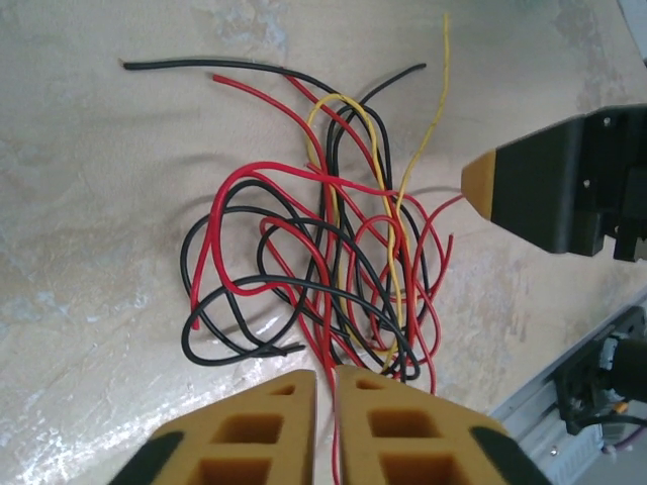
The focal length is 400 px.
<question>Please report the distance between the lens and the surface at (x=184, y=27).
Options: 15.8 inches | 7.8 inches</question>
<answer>7.8 inches</answer>
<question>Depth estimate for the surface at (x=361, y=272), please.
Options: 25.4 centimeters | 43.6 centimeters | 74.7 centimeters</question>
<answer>25.4 centimeters</answer>
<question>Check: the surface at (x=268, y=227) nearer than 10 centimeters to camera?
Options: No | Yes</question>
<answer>No</answer>
